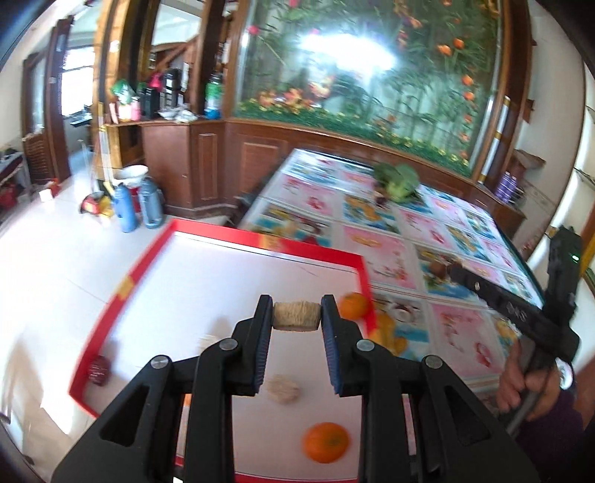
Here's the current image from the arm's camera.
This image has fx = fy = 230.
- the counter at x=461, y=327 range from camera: 24.7 centimeters
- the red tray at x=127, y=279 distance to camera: 18.6 centimeters
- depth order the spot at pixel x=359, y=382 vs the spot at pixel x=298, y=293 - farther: the spot at pixel x=298, y=293
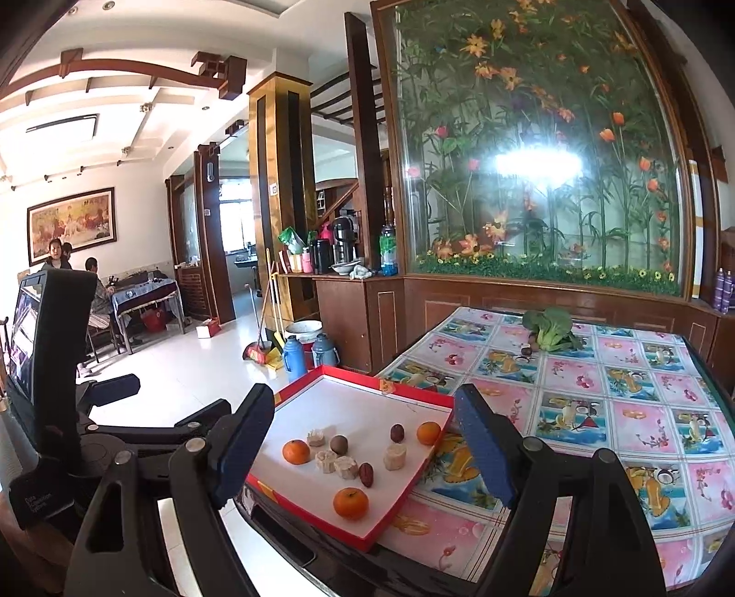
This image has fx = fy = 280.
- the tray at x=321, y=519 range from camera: 20.1 centimeters
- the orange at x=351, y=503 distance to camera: 21.9 centimeters
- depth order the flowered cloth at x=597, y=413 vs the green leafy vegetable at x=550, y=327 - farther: the green leafy vegetable
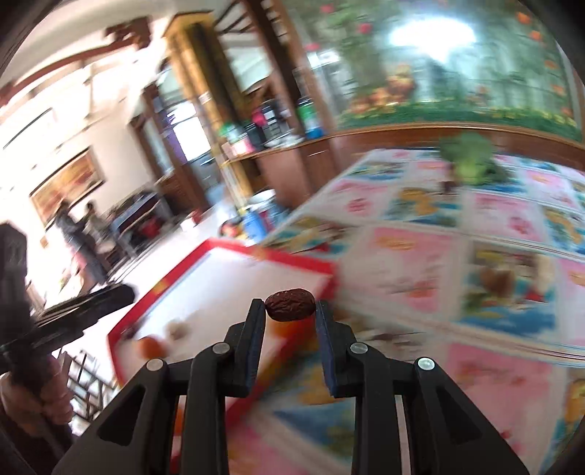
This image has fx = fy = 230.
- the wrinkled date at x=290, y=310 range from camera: 11.6 centimeters
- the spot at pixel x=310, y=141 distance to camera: 131.1 centimeters
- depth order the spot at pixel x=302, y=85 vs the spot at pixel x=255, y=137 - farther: the spot at pixel x=255, y=137
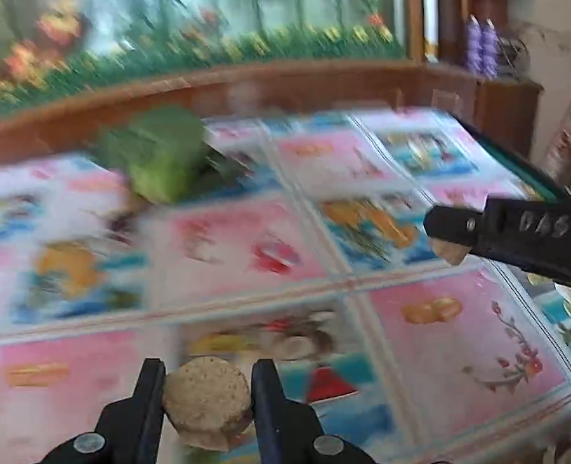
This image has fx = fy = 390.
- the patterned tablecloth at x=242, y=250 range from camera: 32.4 centimeters
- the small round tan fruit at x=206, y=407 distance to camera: 9.8 centimeters
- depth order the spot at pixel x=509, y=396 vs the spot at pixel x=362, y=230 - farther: the spot at pixel x=362, y=230
